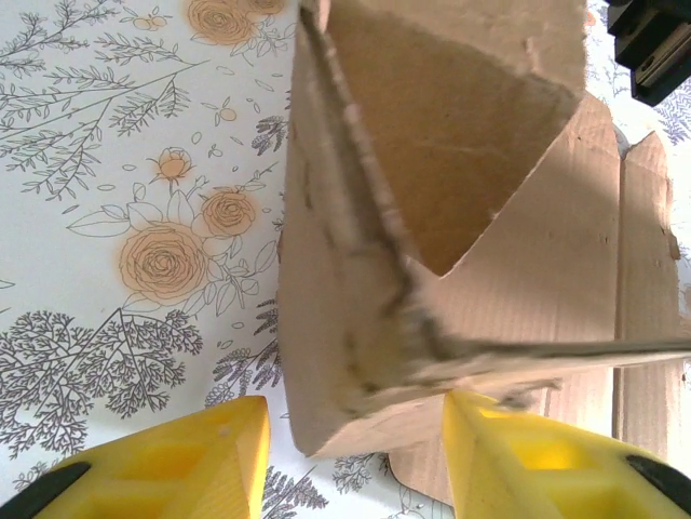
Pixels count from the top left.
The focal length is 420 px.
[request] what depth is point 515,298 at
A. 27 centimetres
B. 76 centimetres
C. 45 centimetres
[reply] A
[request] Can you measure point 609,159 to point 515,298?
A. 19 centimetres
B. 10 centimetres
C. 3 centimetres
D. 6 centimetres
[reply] A
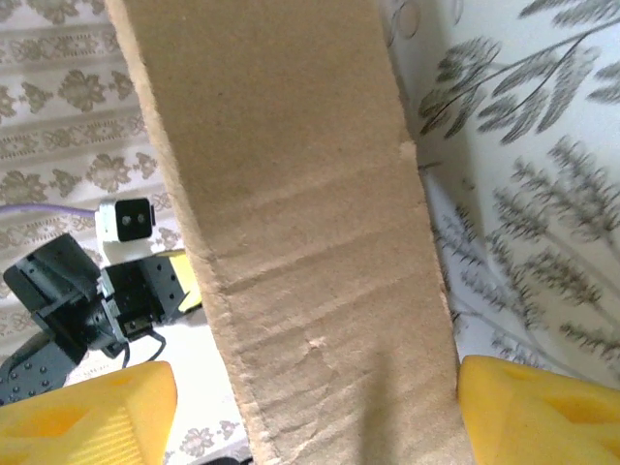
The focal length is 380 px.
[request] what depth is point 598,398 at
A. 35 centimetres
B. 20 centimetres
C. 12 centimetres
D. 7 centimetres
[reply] D
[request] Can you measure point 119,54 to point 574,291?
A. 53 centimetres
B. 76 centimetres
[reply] B
